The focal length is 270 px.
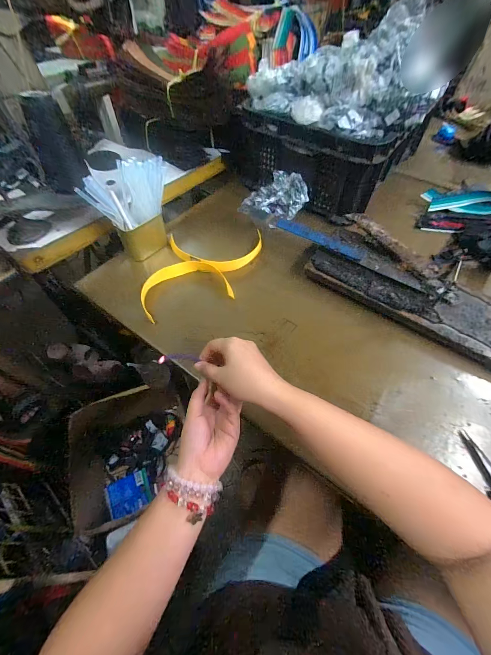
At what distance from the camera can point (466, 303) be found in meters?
0.506

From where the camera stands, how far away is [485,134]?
3.284ft

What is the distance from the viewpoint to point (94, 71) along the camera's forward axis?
2.703ft

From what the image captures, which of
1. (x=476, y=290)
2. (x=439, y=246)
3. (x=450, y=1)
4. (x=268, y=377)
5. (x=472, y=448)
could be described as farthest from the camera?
(x=450, y=1)

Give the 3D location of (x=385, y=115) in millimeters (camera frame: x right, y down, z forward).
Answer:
(300, -454, 574)

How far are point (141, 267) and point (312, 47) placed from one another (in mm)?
801

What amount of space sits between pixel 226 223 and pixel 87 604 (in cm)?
75.7

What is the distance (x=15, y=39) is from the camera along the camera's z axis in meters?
0.610

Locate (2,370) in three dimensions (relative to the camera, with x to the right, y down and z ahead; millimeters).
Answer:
(-697, 123, 769)

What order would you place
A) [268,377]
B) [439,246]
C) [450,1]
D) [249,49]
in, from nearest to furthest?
[268,377] < [439,246] < [249,49] < [450,1]

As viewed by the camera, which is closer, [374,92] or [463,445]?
[463,445]

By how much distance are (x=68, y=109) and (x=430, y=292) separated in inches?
40.47

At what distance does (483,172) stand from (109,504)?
1.712 meters

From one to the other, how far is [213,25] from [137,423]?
1.335 m

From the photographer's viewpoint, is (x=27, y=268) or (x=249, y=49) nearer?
(x=27, y=268)

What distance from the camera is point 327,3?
52.38 inches

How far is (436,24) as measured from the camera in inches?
50.07

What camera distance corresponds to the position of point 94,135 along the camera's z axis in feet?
2.631

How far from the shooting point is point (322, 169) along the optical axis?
25.39 inches

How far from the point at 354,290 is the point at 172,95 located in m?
0.705

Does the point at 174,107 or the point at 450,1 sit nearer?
the point at 174,107

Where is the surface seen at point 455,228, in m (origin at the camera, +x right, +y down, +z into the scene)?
(0.545, -0.255, 0.693)

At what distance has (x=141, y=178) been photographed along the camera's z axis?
51.0 centimetres
